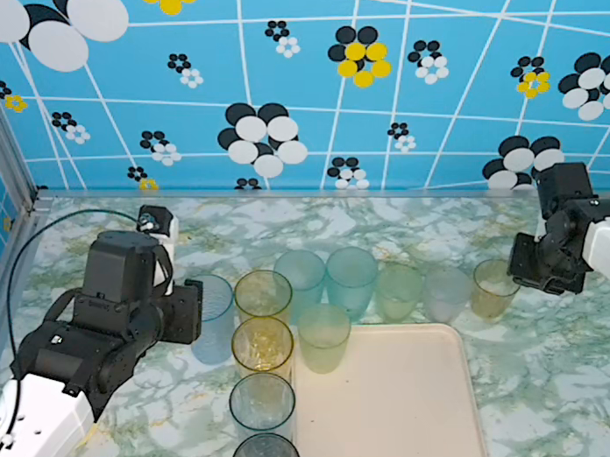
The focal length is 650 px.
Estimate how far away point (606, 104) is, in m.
1.12
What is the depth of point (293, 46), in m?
1.04
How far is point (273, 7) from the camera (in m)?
0.98
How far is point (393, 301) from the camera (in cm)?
104.2
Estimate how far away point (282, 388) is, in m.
0.84
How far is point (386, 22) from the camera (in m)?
1.01
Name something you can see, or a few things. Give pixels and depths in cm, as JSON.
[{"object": "amber cup back", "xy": [273, 294], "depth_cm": 97.4}]
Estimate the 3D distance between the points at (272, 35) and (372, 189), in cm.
39.2
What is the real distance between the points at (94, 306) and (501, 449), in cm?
62.6
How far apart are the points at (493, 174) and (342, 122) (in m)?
0.32
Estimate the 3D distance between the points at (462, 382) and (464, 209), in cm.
37.0
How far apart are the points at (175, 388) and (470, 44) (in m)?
0.71
